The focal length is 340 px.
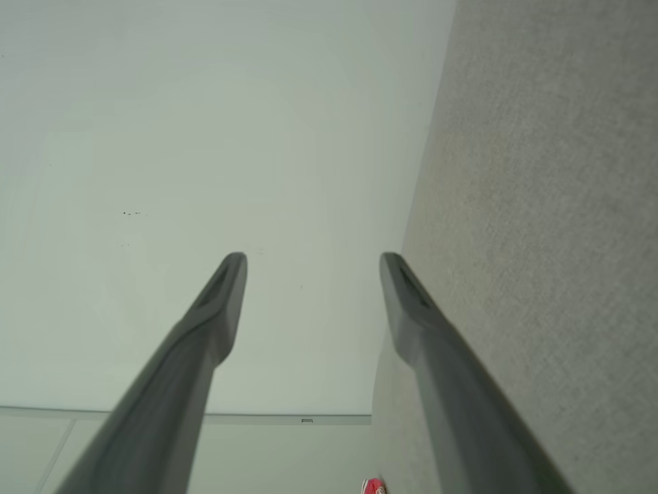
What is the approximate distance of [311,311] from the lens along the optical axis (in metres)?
0.83

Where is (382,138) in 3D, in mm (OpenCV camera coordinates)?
(92, -188, 584)

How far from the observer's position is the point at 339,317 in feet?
2.78

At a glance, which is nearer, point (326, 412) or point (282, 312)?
point (282, 312)

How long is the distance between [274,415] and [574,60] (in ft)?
3.92

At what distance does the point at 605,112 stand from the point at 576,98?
2.0 cm

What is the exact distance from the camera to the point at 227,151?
58.6cm

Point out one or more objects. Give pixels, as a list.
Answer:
- small red scrap (373, 488)

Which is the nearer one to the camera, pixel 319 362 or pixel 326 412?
pixel 319 362

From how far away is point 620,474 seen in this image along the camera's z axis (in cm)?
14.8

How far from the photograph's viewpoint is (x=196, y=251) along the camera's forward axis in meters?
0.71

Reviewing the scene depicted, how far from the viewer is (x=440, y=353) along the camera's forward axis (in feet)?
0.24

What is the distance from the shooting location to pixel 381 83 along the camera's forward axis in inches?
20.91

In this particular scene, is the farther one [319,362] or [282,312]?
[319,362]

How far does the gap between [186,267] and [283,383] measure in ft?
1.63

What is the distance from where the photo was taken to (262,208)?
2.147ft

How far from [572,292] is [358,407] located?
3.465 ft

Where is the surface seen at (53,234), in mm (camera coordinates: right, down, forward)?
(-590, -26, 673)
